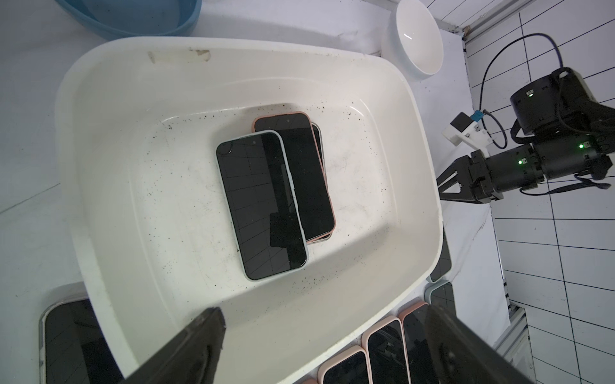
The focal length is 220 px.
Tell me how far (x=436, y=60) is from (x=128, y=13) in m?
0.435

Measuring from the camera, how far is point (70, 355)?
0.172m

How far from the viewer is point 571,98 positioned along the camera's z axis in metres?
0.243

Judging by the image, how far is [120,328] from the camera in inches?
5.35

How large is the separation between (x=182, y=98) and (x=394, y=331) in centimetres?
40.9

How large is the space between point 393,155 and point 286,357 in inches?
11.43

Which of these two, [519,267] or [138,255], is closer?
[138,255]

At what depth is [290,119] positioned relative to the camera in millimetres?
262

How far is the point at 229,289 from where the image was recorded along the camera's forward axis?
0.782ft

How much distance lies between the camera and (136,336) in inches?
5.83

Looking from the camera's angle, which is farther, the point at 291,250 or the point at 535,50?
the point at 535,50

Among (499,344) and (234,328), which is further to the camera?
(499,344)

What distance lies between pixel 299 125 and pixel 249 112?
0.063 meters

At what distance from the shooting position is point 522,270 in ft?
1.906

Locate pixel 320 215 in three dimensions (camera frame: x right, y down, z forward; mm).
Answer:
(5, 28, 271)

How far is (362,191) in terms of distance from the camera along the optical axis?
34.2 cm

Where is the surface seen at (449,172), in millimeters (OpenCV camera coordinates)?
(210, -30, 341)
